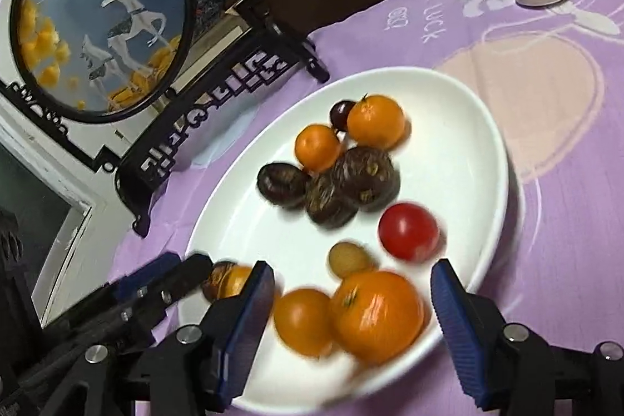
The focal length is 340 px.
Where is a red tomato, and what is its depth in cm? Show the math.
Position in the image: (408, 232)
Opposite edges: (389, 254), (430, 212)
Span in pixels = √((430 - 389)² + (254 - 212)²) = 59 px
Physical span ≈ 2.9 cm
Depth = focal length × physical span / span in pixels = 340 × 2.9 / 59 = 16.7 cm
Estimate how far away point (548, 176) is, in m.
0.165
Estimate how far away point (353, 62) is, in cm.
39.0
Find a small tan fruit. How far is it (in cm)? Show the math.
Position in the image: (348, 260)
Opposite edges: (327, 264), (369, 252)
Span in pixels = √((369 - 327)² + (264 - 252)²) = 44 px
Physical span ≈ 2.4 cm
Depth = focal length × physical span / span in pixels = 340 × 2.4 / 44 = 18.5 cm
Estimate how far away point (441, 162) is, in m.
0.210
